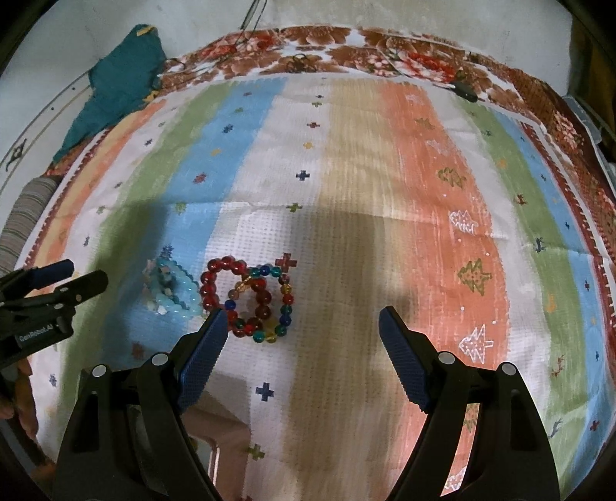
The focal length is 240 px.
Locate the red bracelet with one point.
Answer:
[223, 285]

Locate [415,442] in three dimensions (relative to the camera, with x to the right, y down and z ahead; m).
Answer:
(0.086, 0.152, 0.128)

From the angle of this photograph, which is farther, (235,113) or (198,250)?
(235,113)

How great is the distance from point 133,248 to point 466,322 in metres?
0.374

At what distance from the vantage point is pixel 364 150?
281 millimetres

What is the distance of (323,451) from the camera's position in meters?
0.133

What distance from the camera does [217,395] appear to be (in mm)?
162

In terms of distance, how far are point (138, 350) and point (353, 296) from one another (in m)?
0.220

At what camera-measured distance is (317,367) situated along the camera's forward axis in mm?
169

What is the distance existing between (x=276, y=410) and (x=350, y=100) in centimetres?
45.1

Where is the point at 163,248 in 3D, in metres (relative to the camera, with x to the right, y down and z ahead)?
(-0.164, -0.004, 0.234)

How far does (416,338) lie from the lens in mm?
85

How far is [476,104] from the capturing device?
36.8cm

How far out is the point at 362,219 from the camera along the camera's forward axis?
22.8 centimetres

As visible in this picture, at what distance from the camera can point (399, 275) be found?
199 millimetres

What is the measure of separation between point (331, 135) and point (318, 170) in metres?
0.076

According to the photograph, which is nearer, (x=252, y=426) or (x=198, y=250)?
(x=252, y=426)

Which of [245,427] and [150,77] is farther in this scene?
[150,77]
